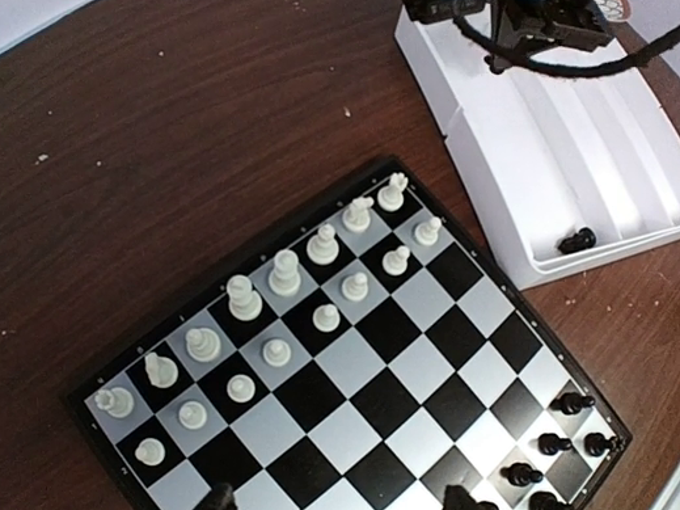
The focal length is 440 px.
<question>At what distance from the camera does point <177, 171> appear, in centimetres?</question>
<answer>About 31 centimetres.</answer>
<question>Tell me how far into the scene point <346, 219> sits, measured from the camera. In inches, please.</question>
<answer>About 11 inches.</answer>
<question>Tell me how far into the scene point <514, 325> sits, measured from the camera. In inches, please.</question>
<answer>I'd say 11 inches.</answer>
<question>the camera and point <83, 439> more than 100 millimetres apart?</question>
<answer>yes</answer>
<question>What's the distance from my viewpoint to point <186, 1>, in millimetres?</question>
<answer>Estimated at 380 millimetres.</answer>
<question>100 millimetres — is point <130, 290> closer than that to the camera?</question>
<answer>no</answer>
